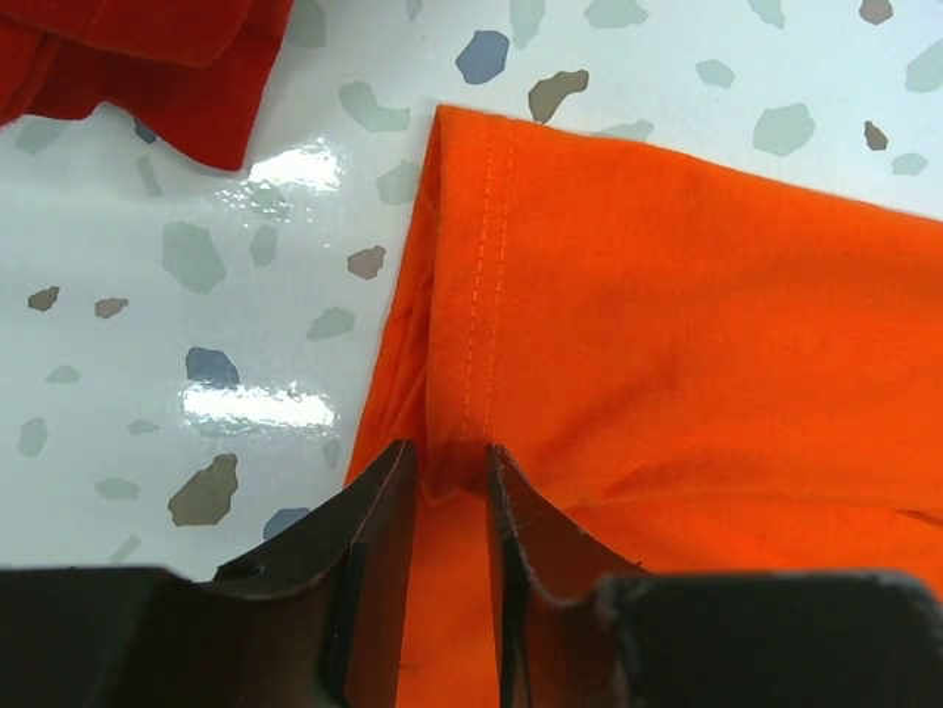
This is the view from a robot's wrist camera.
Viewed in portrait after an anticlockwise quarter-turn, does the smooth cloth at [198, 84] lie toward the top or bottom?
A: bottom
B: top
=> A: bottom
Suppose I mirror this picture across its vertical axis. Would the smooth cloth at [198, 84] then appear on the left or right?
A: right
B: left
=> A: right
